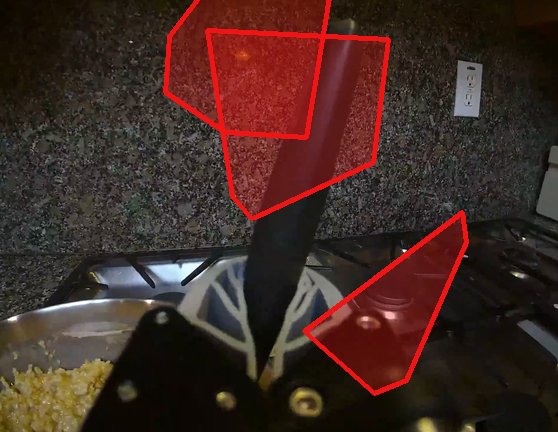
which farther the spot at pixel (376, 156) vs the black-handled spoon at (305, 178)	The spot at pixel (376, 156).
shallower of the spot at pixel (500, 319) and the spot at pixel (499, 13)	The spot at pixel (500, 319).
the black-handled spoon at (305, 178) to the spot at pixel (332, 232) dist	50.8 centimetres.
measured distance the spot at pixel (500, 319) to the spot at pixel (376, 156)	33.9 centimetres.
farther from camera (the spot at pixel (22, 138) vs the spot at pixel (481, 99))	The spot at pixel (481, 99).
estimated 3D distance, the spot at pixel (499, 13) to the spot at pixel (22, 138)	96.7 centimetres.
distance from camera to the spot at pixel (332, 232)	58.5 centimetres.
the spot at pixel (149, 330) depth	7.5 centimetres.
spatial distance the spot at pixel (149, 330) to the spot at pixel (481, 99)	72.6 centimetres.
